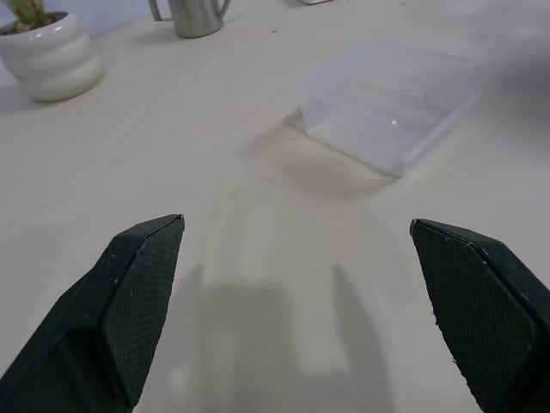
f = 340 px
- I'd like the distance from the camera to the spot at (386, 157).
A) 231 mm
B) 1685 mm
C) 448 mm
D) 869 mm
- A)
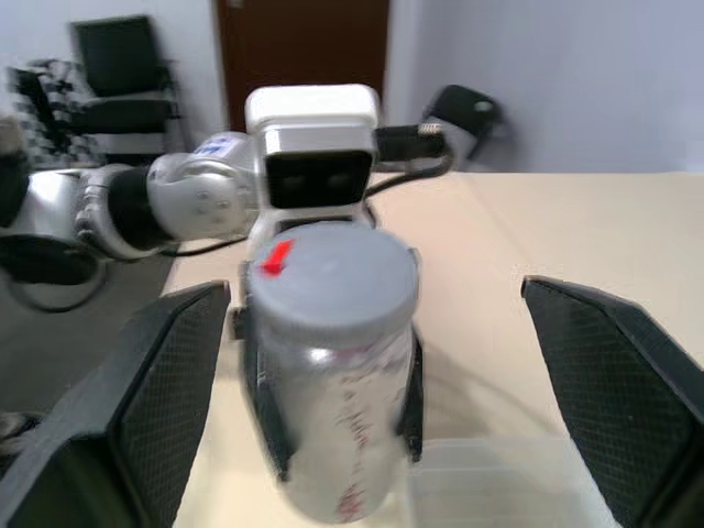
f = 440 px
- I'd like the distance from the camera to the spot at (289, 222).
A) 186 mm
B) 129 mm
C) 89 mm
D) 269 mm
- A)
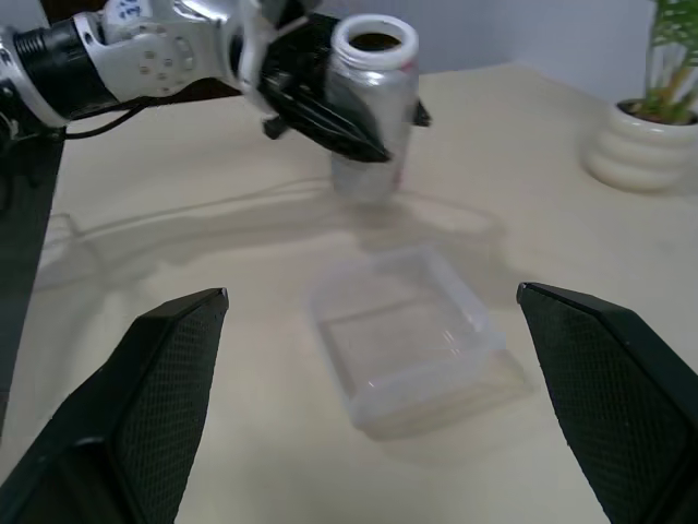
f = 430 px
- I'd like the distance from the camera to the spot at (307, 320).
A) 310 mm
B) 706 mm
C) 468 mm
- A)
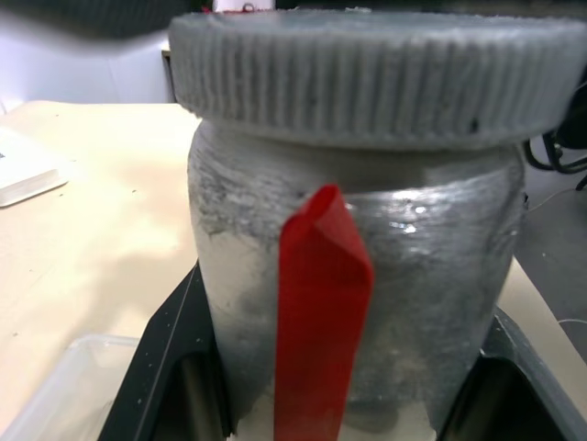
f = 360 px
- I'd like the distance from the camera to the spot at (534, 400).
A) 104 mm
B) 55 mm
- B)
